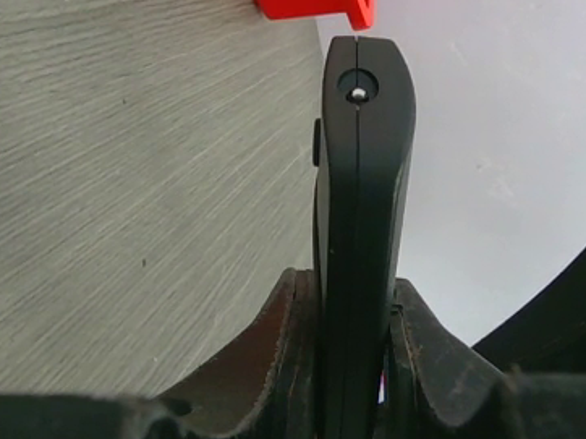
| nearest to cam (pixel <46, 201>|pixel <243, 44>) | Pixel <46, 201>. |
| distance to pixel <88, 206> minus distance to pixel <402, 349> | 16.6 cm. |
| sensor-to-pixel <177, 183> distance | 32.9 cm. |
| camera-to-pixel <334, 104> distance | 9.1 cm. |
